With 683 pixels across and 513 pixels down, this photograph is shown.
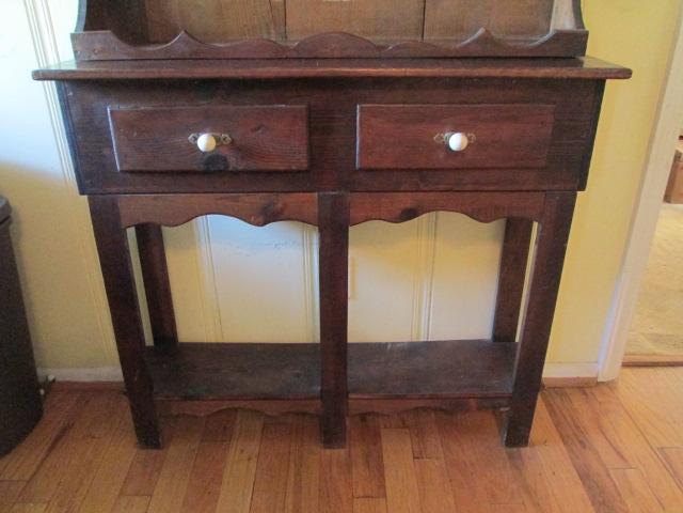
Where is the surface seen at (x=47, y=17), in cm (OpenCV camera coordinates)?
(-61, -49, 111)

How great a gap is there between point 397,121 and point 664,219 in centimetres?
222

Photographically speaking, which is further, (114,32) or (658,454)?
(658,454)

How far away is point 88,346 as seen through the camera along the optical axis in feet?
4.70

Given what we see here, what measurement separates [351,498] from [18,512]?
691 millimetres

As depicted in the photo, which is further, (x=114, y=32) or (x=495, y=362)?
(x=495, y=362)

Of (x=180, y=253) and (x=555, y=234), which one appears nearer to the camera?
(x=555, y=234)

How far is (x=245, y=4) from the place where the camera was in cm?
108

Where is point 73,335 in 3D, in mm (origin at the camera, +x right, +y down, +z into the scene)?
(-707, 207, 1417)

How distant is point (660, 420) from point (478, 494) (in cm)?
56

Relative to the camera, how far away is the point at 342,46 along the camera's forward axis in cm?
93

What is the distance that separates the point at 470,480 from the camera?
119 centimetres

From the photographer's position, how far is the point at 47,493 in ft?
3.80

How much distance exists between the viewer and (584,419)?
4.49 ft

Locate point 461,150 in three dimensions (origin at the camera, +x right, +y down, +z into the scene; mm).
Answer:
(203, -179, 908)

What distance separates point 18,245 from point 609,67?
1.33m

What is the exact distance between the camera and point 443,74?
2.79ft

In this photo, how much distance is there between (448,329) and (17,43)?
1.20m

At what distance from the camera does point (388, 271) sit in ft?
4.50

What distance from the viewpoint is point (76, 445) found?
1286 millimetres

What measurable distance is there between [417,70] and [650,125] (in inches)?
26.7
